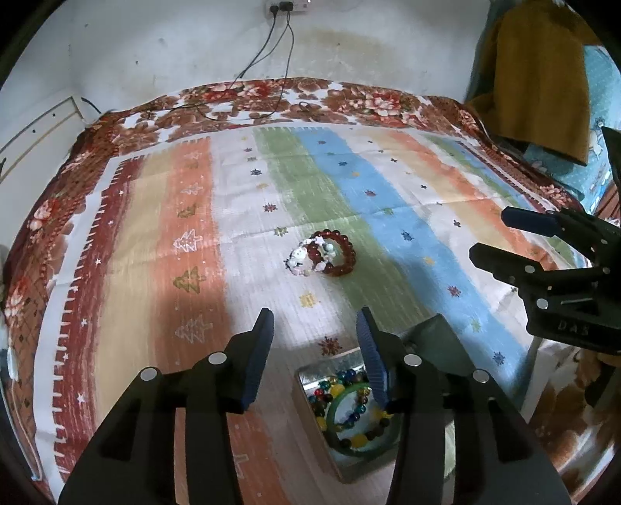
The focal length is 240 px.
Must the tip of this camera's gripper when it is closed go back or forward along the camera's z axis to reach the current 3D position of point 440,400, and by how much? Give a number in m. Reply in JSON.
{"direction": "back", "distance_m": 0.075}

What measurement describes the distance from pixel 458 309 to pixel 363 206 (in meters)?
0.23

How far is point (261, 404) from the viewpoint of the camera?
181 mm

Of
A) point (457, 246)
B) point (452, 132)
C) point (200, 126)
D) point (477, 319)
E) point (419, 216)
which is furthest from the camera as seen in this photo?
point (452, 132)

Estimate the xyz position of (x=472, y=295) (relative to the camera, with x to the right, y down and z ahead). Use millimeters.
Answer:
(232, 57, 292)

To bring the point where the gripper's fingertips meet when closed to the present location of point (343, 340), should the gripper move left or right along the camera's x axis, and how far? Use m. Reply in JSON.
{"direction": "right", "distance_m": 0.031}

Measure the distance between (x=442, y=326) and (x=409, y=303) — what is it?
9.0 centimetres

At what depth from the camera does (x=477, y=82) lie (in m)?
0.92

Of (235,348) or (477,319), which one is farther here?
(477,319)

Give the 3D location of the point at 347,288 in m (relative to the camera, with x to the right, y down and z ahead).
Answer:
(0.040, 0.038, 0.287)

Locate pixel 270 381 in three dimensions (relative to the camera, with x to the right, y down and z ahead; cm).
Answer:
(-4.1, 11.7, 19.9)

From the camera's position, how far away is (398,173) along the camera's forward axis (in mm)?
499

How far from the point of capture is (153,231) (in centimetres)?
30.8

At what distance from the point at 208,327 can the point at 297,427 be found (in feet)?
0.44

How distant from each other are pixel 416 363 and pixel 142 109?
1.08 m

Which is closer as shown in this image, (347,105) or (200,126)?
(200,126)

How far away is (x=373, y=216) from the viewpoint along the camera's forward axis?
38.5 centimetres

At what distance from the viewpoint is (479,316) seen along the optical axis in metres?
0.27

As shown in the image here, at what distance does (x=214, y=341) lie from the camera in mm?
216

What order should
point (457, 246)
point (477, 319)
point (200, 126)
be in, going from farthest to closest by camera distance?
1. point (200, 126)
2. point (457, 246)
3. point (477, 319)

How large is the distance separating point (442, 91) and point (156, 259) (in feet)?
5.14

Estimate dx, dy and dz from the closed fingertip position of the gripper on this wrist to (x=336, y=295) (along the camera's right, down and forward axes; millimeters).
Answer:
(26, 11, 147)

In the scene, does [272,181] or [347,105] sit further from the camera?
[347,105]

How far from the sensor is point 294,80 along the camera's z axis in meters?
0.81

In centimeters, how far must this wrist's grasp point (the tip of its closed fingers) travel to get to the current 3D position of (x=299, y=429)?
12.4

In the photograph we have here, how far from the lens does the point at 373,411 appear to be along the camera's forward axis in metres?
0.19

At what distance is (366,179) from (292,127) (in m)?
0.30
